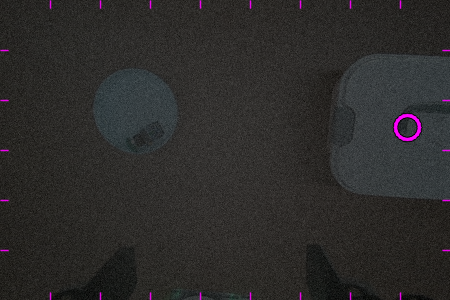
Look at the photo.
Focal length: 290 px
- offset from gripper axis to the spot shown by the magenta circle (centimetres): right: 28.3 / up: 5.8
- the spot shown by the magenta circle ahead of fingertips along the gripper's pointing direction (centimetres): 31.6
